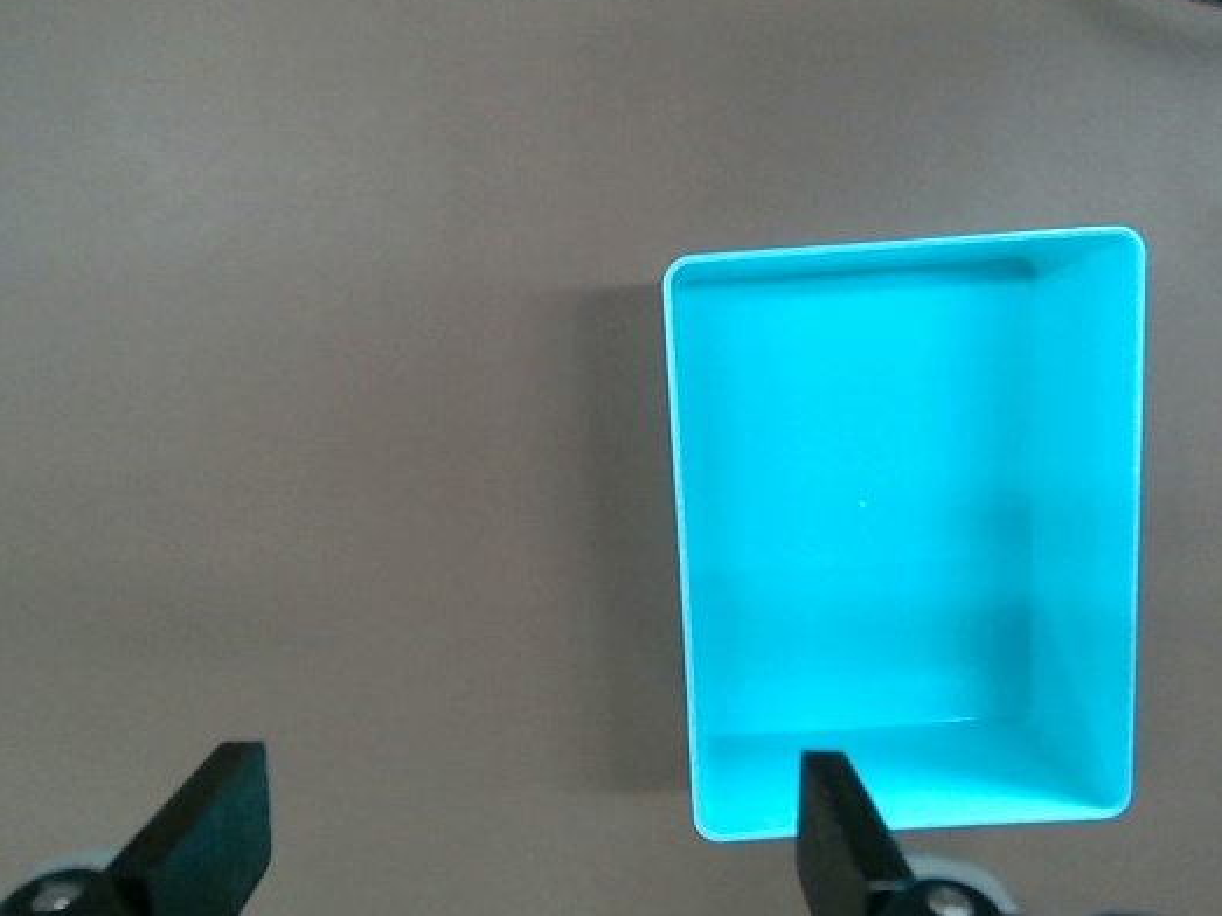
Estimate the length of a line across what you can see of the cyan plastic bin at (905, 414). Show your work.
Physical span: about 25.7 cm
Edges: (680, 547), (1135, 521)
Apparent span = sqrt((1135 - 680)^2 + (547 - 521)^2) = 456 px
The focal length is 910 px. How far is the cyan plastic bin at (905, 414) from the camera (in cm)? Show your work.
Distance = focal length * physical span / apparent span = 910 * 25.7 / 456 = 51.3 cm
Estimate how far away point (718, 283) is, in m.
0.555
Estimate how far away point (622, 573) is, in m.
0.586
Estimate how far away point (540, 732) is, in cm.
60.4
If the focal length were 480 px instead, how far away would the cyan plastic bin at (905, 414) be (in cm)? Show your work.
Distance = focal length * physical span / apparent span = 480 * 25.7 / 456 = 27.1 cm
